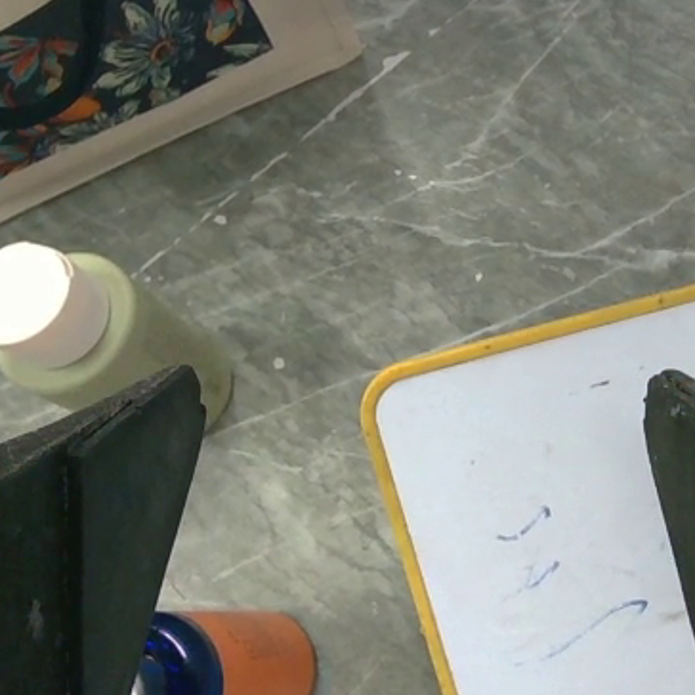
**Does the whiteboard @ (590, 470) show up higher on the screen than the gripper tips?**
no

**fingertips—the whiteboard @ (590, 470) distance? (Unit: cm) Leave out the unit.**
17.3

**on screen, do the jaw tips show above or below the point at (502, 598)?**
above

